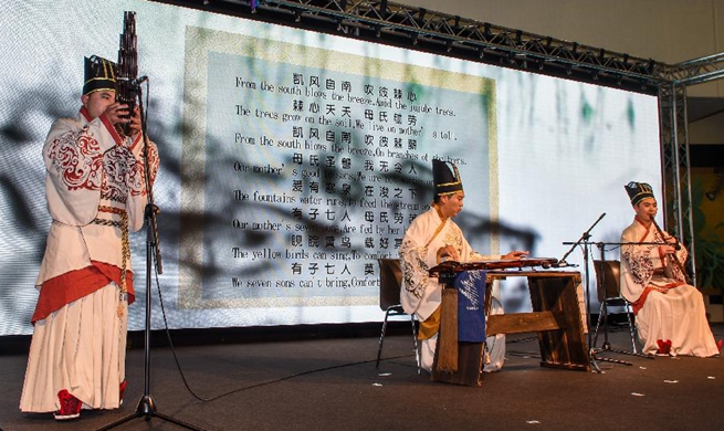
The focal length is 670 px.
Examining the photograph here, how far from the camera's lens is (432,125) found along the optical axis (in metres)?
6.64

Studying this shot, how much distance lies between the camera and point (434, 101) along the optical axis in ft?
21.9

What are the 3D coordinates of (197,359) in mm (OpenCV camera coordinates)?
(-1167, 1023, 4762)

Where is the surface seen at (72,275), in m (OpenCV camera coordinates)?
(-1.24, 0.26, 2.88)

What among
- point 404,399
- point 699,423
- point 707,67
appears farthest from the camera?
point 707,67

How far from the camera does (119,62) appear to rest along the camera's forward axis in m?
2.84

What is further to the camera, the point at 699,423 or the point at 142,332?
the point at 142,332

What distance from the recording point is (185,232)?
5.43m

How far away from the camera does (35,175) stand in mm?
4922

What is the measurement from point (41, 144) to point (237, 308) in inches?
77.5

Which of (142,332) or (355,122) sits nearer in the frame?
(142,332)

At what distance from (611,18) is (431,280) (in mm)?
5598

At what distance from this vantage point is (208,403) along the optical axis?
3209 mm

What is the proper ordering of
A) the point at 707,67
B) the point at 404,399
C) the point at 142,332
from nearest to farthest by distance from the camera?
the point at 404,399 → the point at 142,332 → the point at 707,67

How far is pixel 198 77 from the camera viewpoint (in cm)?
559

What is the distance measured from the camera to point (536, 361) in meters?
4.65

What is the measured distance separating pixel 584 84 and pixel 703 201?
376 centimetres

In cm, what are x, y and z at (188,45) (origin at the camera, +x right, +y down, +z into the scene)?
(-144, -141, 558)

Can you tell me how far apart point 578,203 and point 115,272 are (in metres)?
5.61

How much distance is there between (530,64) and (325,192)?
302cm

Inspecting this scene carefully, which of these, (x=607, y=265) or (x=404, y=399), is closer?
(x=404, y=399)

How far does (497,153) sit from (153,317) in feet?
12.4

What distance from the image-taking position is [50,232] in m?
2.97
